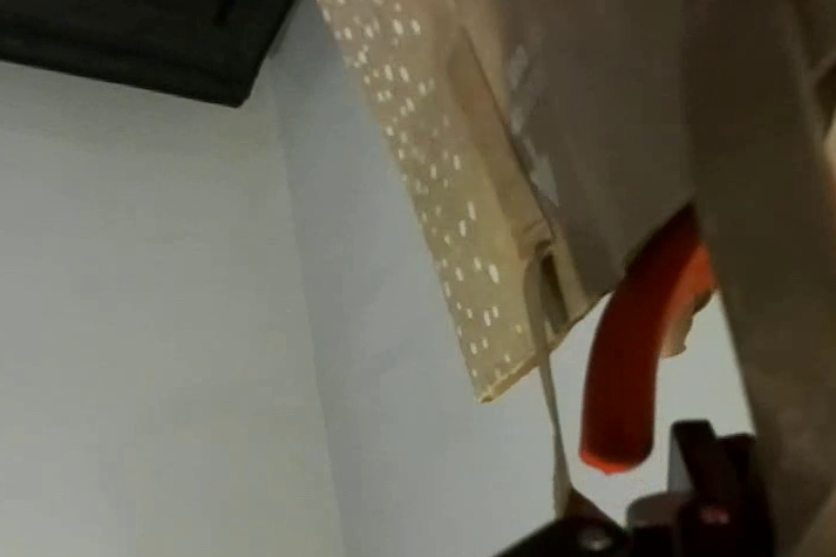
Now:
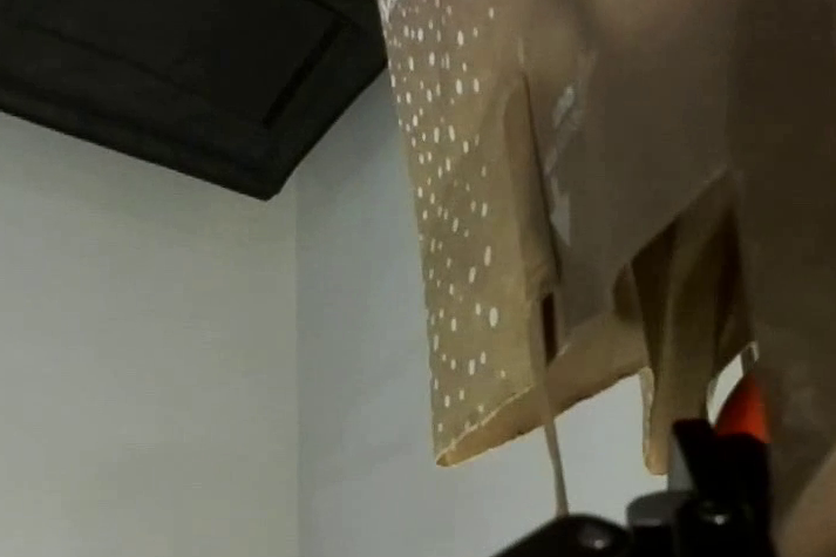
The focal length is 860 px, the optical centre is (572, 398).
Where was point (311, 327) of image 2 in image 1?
[308, 237]
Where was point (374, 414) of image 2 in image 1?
[381, 319]
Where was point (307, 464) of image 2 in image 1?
[327, 378]
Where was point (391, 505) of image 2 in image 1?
[411, 410]
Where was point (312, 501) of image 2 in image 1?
[337, 414]
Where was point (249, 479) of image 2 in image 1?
[270, 400]
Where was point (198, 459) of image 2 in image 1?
[216, 386]
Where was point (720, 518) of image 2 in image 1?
on the gripper
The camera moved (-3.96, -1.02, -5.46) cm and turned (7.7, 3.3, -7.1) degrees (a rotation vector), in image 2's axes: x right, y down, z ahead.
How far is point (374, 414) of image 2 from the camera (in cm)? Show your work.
In image 1: (381, 319)
Lens distortion: small
Without the rotation = (381, 319) rotated by (-7.7, -3.3, 7.1) degrees = (334, 408)
Shift in x = 334 − 374 = -40 px
Pixels from centre = 334 − 572 = -238 px
Depth = (focal length × move right − pixels from centre × move ahead) / shift = (860 × (-3.96) − (-238) × (-5.46)) / (-40) = (-3405.6 − 1299.48) / (-40) = -4705.08 / (-40) = 117.6 cm
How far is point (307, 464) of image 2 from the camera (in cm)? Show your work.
In image 1: (327, 378)
Lens distortion: small
Without the rotation = (327, 378) rotated by (-7.7, -3.3, 7.1) degrees = (269, 460)
Shift in x = 269 − 307 = -38 px
Pixels from centre = 269 − 572 = -303 px
Depth = (focal length × move right − pixels from centre × move ahead) / shift = (860 × (-3.96) − (-303) × (-5.46)) / (-38) = (-3405.6 − 1654.38) / (-38) = -5059.98 / (-38) = 133.2 cm
